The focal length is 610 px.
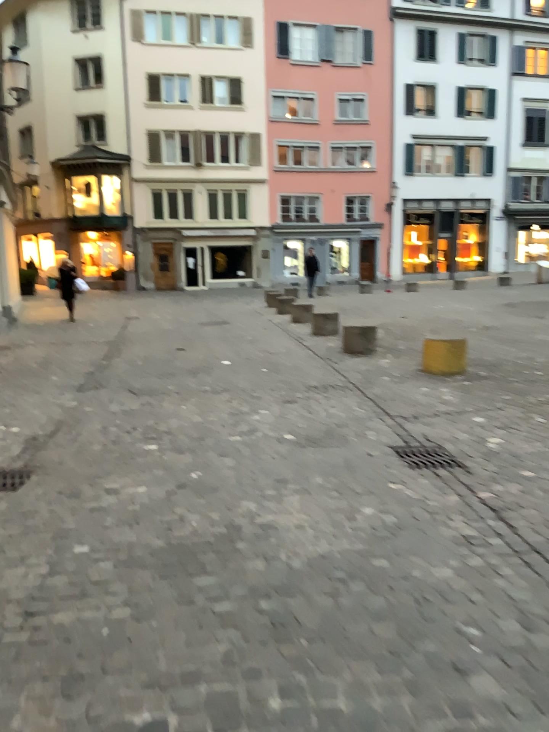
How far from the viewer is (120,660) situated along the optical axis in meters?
2.08

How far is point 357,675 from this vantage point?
1.96 meters

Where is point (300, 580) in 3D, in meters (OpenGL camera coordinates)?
(0.11, -0.94, -2.57)

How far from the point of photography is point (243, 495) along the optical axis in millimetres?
3607

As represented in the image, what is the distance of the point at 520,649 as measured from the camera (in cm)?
210

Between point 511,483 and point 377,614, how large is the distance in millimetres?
1831

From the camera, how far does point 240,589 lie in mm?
2516

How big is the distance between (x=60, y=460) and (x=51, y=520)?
3.89 feet

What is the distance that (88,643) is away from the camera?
219 cm

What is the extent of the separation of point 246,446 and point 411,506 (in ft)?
5.08

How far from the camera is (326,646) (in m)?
2.11

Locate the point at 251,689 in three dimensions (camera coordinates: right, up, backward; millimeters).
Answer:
(-67, -1030, -1897)

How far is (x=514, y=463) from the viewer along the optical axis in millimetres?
4137

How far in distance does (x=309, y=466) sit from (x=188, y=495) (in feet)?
2.96

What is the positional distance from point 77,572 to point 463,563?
1.73 metres

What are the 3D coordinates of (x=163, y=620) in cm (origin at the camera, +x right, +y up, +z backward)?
(-42, -99, -231)

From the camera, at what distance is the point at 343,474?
156 inches
